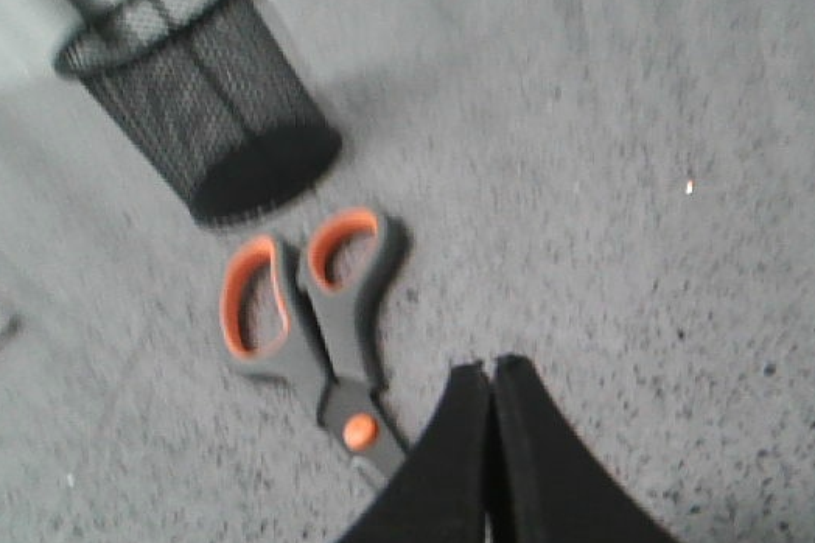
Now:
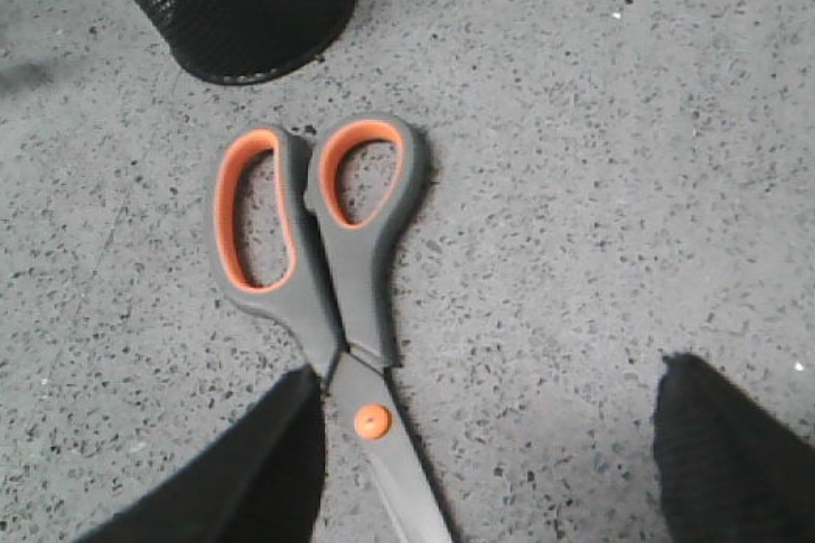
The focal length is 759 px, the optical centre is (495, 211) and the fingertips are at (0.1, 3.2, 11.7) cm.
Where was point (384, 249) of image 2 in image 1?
[367, 301]
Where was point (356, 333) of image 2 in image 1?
[342, 365]
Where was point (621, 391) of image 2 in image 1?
[584, 361]
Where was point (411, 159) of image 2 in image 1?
[385, 233]
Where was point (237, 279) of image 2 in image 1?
[239, 351]
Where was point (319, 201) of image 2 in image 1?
[309, 278]
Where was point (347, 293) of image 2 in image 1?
[334, 338]
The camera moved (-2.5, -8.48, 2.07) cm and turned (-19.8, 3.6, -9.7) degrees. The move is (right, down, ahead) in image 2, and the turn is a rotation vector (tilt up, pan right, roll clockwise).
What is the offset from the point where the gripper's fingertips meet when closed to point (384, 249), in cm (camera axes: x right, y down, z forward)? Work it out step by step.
Same point in image 1: (367, 301)
Lens distortion: small
With the camera's turn undone = (367, 301) rotated by (19.8, -3.6, 9.7) degrees = (322, 7)
Shift in y = 7 - 249 = -242 px
Pixels from centre = 7 - 211 = -204 px
Depth = (focal length * move down - pixels from centre * move ahead) / shift = (759 * (-8.48) - (-204) * 2.07) / (-242) = (-6436.32 - (-422.28)) / (-242) = -6014.04 / (-242) = 24.9 cm
Right of the camera = (x - centre x) * depth / focal length = (384 - 495) * 24.9 / 759 = -3.6 cm
Down from the camera = (y - centre y) * depth / focal length = (249 - 211) * 24.9 / 759 = 1.2 cm
From the fingertips = (right, down, depth) - fingertips = (-3.6, 1.2, 24.9) - (0.1, 3.2, 11.7) = (-3.7, -2.0, 13.2) cm
Between the fingers? no
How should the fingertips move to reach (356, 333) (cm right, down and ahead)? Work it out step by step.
Same point in image 1: (342, 365)
Lens distortion: small
With the camera's turn undone = (342, 365) rotated by (19.8, -3.6, 9.7) degrees = (290, 69)
Shift in y = 69 - 333 = -264 px
Pixels from centre = 69 - 211 = -142 px
Depth = (focal length * move down - pixels from centre * move ahead) / shift = (759 * (-8.48) - (-142) * 2.07) / (-264) = (-6436.32 - (-293.94)) / (-264) = -6142.38 / (-264) = 23.3 cm
Right of the camera = (x - centre x) * depth / focal length = (356 - 495) * 23.3 / 759 = -4.3 cm
Down from the camera = (y - centre y) * depth / focal length = (333 - 211) * 23.3 / 759 = 3.7 cm
From the fingertips = (right, down, depth) - fingertips = (-4.3, 3.7, 23.3) - (0.1, 3.2, 11.7) = (-4.4, 0.5, 11.6) cm
Between the fingers? no
